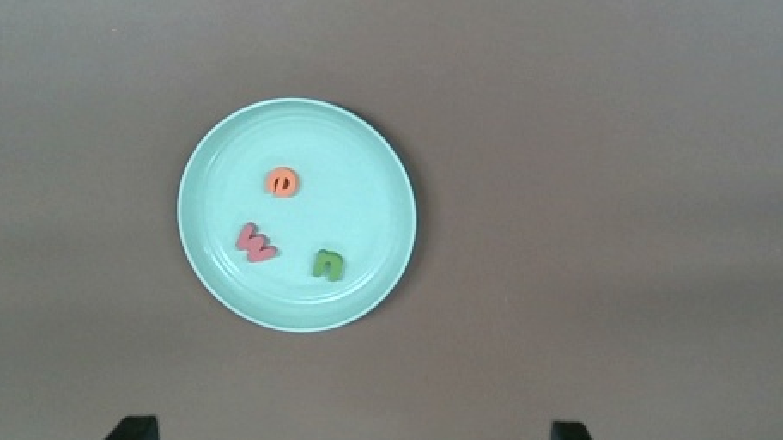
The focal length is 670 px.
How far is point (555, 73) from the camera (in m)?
0.532
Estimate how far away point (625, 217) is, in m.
0.551
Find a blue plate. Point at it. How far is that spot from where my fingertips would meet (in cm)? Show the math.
Where the fingertips would meet: at (360, 435), depth ~ 16.4 cm
Blue plate: at (340, 238), depth ~ 56.7 cm
Ahead = object depth - fingertip depth = 56.7 - 16.4 = 40.3 cm
Right of the fingertips ~ -4.3 cm
Down from the fingertips ~ -2.2 cm
Total distance = sqrt(ahead**2 + right**2 + down**2) = sqrt(40.3**2 + (-4.3)**2 + (-2.2)**2) = 40.6 cm
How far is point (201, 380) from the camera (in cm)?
60.8
